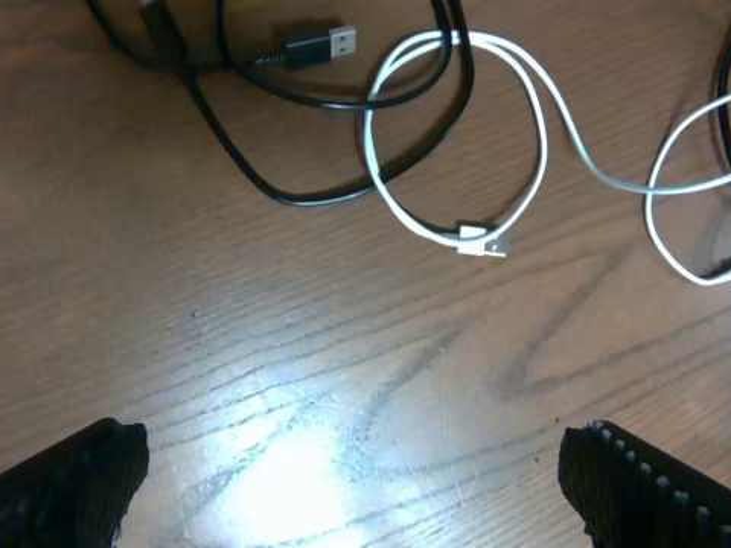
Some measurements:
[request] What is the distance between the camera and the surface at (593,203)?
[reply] 27.5 cm
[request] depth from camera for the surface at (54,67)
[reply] 20.2 cm
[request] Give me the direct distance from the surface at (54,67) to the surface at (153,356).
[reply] 13.0 cm
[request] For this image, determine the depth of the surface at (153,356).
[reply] 22.3 cm
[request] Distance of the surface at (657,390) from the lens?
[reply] 30.0 cm
